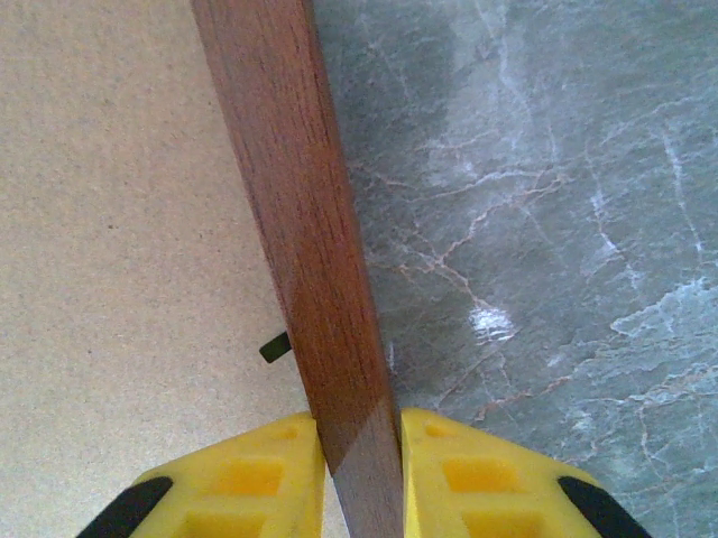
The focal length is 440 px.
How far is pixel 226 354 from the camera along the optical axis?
9.5 centimetres

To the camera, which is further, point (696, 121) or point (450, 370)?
point (450, 370)

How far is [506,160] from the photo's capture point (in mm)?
81

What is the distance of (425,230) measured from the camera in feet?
0.284

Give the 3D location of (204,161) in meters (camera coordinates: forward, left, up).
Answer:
(0.081, 0.029, 0.019)

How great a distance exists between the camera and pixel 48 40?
0.241 feet

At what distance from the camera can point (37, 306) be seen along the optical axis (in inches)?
3.58

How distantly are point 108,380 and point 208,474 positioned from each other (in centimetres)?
4.7

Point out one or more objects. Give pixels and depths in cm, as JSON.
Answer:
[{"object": "backing board", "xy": [125, 224], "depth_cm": 8.5}]

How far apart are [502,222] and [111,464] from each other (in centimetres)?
11.0

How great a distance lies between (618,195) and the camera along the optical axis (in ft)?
0.275

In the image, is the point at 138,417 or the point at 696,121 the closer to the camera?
the point at 696,121

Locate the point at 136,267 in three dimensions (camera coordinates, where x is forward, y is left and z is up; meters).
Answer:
(0.088, 0.046, 0.000)

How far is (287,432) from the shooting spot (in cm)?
8.0

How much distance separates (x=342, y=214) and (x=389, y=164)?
0.055 ft

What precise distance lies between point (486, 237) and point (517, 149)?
0.057ft

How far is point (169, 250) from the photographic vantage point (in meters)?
0.087
